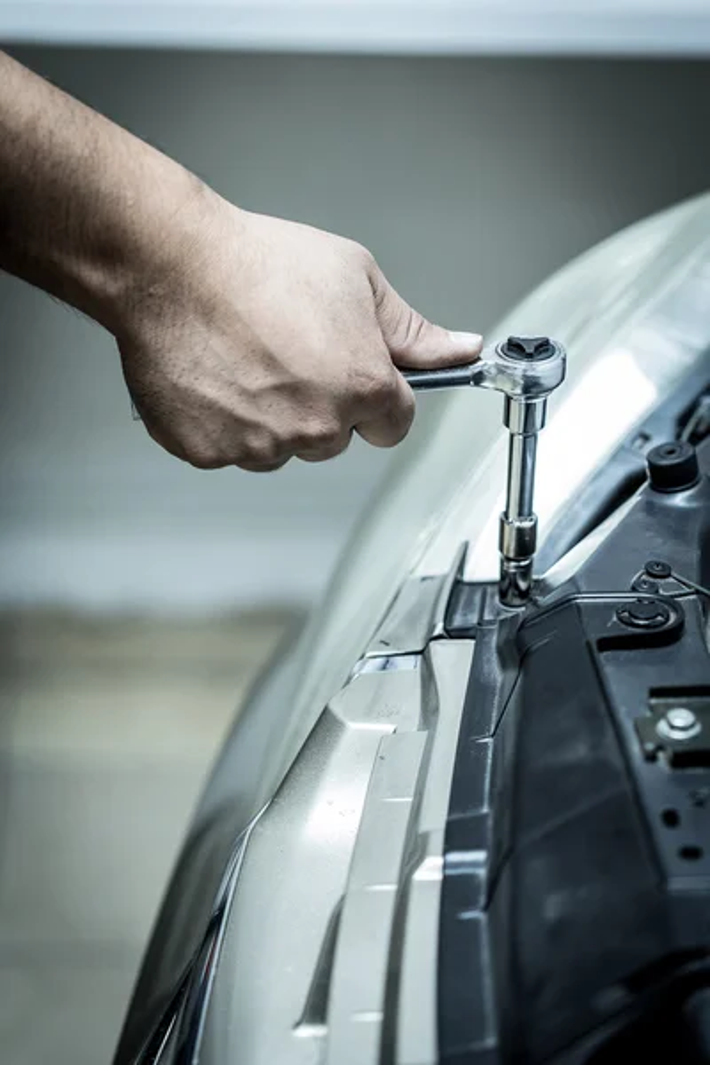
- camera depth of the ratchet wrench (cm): 70.3
